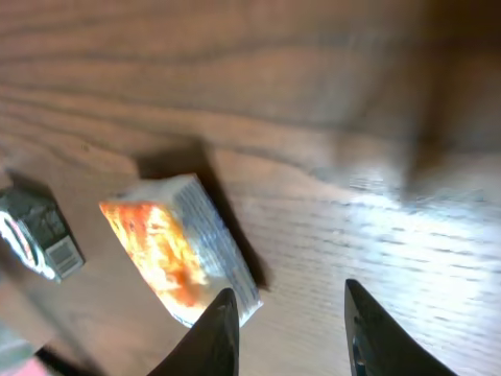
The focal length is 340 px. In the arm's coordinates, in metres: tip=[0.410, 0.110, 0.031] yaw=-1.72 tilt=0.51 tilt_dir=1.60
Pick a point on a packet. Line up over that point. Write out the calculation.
Packet: pixel (168, 226)
Spot straight below the gripper: (336, 228)
Gap right in the image ≈ -0.062 m
Gap up in the image ≈ -0.005 m
Image right, in the arm's axes = (cos(yaw), sin(yaw)) = (cos(-1.72), sin(-1.72)) = (-0.149, -0.989)
Image up, in the arm's axes = (-sin(yaw), cos(yaw)) = (0.989, -0.149)
Move = gap right × image right + gap up × image up = -0.062 × (-0.149, -0.989) + (-0.005) × (0.989, -0.149) = (0.004, 0.062) m
New position = tip + move = (0.410, 0.110) + (0.004, 0.062) = (0.414, 0.172) m
Length of the move = √(0.004² + 0.062²) = 0.062 m
Already lined up (within 0.02 m)? 0.062 ≥ 0.02, so no
